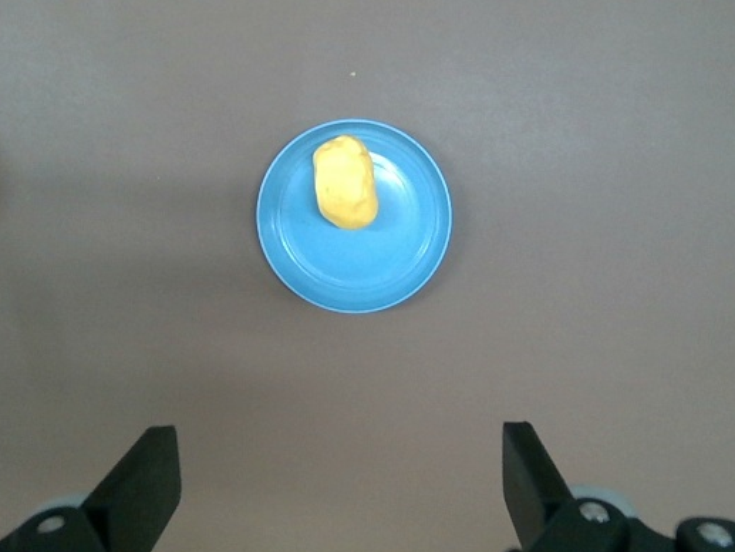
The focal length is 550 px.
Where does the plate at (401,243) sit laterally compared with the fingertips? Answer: 0.040 m right
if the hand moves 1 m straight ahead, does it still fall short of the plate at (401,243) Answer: no
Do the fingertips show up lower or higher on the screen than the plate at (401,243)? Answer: lower
